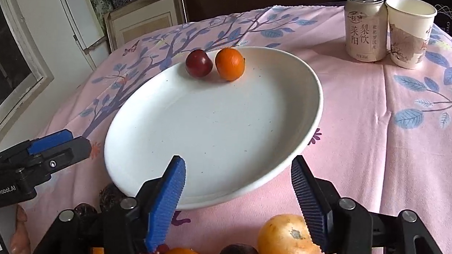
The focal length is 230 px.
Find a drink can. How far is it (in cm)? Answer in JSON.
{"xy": [365, 26], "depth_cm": 25.0}
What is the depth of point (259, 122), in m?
0.24
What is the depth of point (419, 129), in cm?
17.2
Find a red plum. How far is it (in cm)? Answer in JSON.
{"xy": [199, 63], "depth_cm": 32.1}
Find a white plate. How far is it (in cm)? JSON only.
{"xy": [211, 131], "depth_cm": 25.2}
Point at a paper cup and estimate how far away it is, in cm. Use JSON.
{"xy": [408, 31], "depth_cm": 21.1}
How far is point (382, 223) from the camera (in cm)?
6.5
